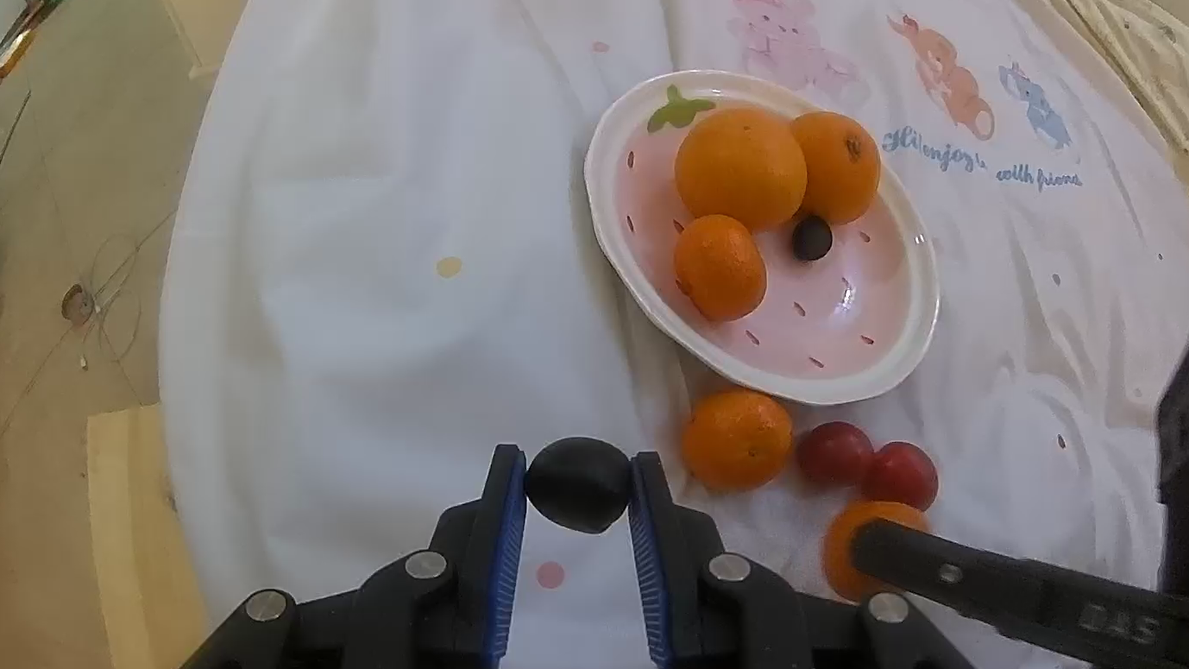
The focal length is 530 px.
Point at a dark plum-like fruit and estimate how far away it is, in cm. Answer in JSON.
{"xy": [576, 488], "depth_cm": 11.2}
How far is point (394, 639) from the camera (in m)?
0.061
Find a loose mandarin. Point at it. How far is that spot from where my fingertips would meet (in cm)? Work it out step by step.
Where the fingertips would meet: pixel (573, 470), depth ≈ 13.1 cm
Loose mandarin: pixel (736, 438), depth ≈ 18.7 cm
Ahead = object depth - fingertip depth = 18.7 - 13.1 = 5.6 cm
Right of the fingertips ≈ 6.0 cm
Down from the fingertips ≈ 0.5 cm
Distance = √(ahead² + right² + down²) = √(5.6² + 6.0² + 0.5²) = 8.2 cm
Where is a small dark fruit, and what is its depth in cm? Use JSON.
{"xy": [814, 237], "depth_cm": 25.0}
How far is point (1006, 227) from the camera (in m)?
0.286
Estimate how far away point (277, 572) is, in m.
0.153
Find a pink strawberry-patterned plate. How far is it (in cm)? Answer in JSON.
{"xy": [883, 382], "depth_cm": 20.8}
